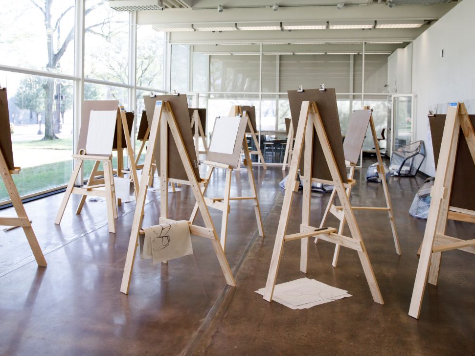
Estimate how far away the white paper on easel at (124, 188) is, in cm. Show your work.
Edge pixels: (124, 177), (124, 202)
Real span ≈ 28.0 cm
Span in the image = 202 - 177 = 25 px
Focal length ≈ 530 px
Distance from the camera = focal length · real span / span in the image = 530 · 28.0 / 25 = 593.6 cm
